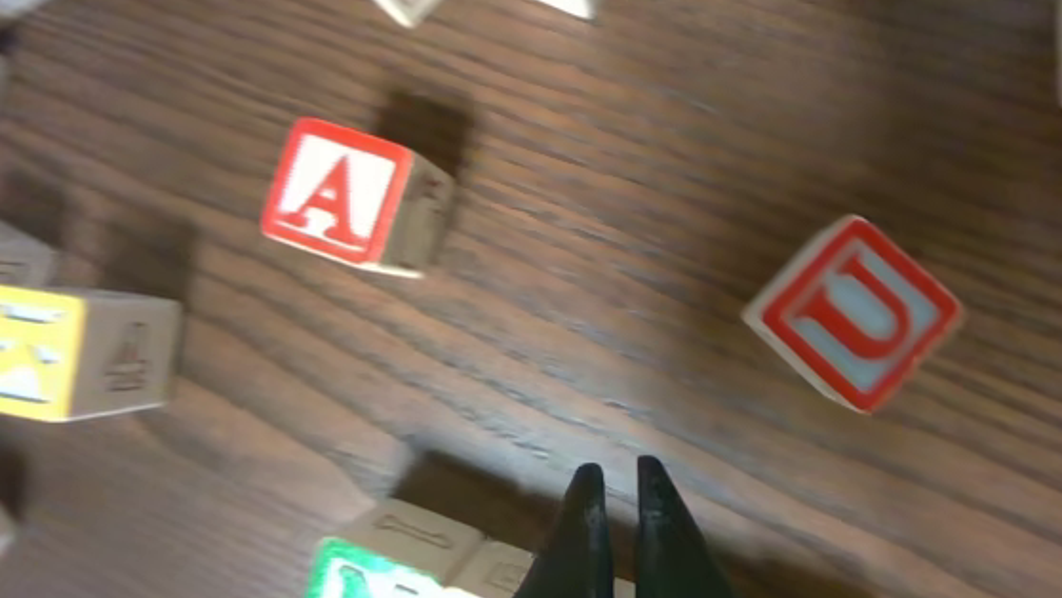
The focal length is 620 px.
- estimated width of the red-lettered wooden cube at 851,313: 32 mm
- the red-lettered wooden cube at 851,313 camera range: 125 mm
